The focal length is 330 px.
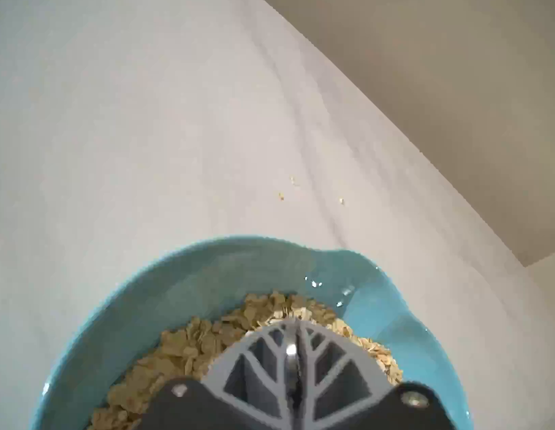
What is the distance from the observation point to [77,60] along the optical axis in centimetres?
21.9

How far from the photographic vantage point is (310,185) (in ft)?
1.07

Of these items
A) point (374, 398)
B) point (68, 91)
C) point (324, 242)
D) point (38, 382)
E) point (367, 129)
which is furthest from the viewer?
point (367, 129)

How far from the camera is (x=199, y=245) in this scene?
12.7 centimetres

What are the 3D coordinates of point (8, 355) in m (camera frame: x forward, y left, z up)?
(0.105, 0.100, -0.050)

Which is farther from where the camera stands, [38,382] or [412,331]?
[412,331]

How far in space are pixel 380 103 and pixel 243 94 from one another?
2.172 ft

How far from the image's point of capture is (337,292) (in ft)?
0.69

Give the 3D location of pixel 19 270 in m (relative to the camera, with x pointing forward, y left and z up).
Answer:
(0.125, 0.107, -0.022)

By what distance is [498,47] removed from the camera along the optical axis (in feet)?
2.44

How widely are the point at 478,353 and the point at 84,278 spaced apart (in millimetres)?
421

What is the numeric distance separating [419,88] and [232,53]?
647 mm

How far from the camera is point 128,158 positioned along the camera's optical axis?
19.9 cm

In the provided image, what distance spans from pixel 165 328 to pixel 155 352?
1.1 centimetres

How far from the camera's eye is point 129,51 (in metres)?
0.26

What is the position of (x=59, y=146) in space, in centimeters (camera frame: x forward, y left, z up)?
(17.3, 11.8, 3.8)

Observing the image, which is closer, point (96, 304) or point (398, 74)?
point (96, 304)

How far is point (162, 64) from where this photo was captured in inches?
11.19

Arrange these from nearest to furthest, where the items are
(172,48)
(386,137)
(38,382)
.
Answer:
(38,382) < (172,48) < (386,137)

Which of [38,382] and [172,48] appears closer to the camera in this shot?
[38,382]

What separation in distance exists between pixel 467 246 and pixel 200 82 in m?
0.56

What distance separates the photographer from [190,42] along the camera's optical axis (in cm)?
34.3

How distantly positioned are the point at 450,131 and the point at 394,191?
0.57m
